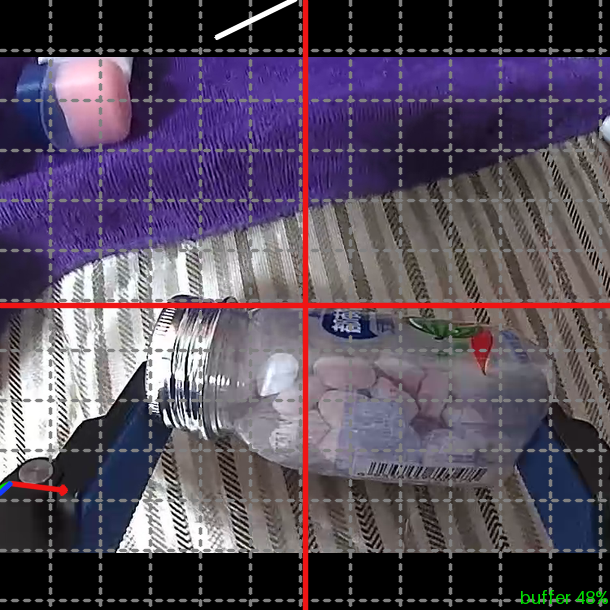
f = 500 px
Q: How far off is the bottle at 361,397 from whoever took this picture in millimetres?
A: Roughly 91 millimeters.
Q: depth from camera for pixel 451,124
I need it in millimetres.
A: Roughly 133 millimeters.
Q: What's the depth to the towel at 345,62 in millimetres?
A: Roughly 172 millimeters.
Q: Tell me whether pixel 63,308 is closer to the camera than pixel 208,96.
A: Yes.
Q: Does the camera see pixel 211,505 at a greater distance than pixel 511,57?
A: No.
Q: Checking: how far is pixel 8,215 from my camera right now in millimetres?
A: Roughly 118 millimeters.
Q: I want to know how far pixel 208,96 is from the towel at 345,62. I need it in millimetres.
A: Roughly 53 millimeters.
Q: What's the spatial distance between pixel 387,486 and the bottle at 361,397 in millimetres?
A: Roughly 47 millimeters.
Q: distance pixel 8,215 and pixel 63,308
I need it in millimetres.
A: Roughly 37 millimeters.
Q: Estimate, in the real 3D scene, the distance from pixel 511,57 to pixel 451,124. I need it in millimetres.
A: Roughly 76 millimeters.
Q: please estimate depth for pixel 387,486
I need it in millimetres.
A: Roughly 125 millimeters.
